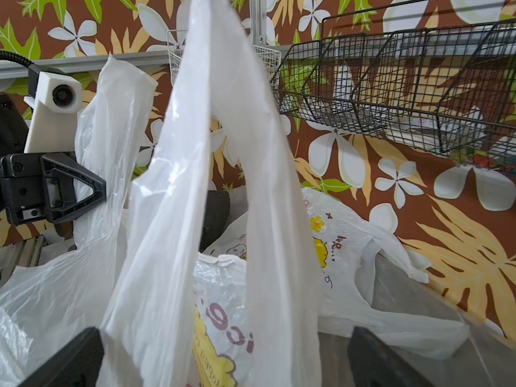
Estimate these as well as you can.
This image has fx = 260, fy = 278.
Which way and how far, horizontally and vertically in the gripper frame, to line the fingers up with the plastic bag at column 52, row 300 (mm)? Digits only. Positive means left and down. (113, 42)
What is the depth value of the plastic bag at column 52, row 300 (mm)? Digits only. 166
